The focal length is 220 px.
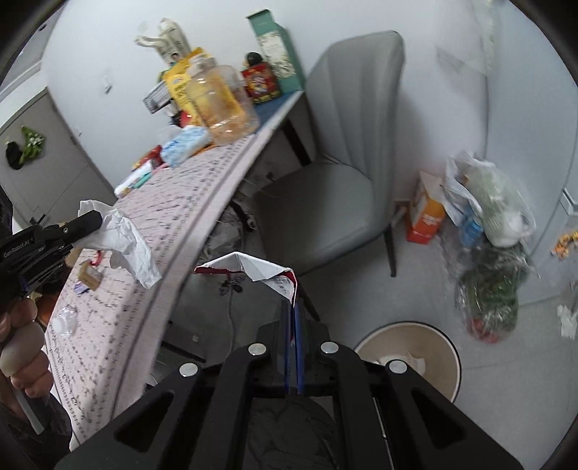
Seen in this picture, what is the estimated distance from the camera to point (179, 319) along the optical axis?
3.853 ft

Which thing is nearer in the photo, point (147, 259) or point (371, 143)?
point (147, 259)

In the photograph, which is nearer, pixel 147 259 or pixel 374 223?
pixel 147 259

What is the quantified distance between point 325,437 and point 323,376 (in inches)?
12.05

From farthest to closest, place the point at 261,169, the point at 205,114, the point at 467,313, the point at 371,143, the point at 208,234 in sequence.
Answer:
the point at 261,169 → the point at 467,313 → the point at 371,143 → the point at 205,114 → the point at 208,234

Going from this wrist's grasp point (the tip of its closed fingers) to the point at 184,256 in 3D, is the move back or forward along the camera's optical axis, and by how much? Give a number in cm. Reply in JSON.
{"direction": "forward", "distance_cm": 10.6}

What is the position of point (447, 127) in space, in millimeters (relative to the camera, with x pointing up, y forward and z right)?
(485, 623, 637)

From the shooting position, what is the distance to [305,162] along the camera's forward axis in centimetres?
87.4

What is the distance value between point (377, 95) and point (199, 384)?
475mm

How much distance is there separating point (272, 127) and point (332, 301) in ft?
2.400

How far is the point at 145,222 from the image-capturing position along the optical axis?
0.354 meters

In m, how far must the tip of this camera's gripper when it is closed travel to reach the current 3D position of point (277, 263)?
0.459

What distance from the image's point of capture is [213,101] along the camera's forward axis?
14.46 inches

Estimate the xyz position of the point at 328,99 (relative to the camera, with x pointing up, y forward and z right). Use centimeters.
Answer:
(49.6, 61.2, 13.3)

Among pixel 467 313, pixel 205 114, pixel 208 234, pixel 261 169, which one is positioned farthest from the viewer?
pixel 261 169

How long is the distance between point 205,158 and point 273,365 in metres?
0.475

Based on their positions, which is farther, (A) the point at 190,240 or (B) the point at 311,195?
(B) the point at 311,195

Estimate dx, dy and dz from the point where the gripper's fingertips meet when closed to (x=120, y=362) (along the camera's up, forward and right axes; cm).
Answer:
(-9.1, 3.9, -18.9)

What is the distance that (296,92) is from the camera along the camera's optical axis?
635 mm

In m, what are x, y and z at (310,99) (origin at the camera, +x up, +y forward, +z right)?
(0.522, 0.653, 0.074)

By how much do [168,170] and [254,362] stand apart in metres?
0.604

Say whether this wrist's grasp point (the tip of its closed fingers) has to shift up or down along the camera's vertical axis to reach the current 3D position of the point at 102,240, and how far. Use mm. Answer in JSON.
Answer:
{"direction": "up", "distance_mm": 43}

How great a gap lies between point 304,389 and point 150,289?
23.0 cm

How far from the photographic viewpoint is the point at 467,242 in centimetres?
57.5

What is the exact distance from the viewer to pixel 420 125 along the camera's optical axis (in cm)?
66.8

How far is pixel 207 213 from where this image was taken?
278mm

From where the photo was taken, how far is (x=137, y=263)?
0.159 m
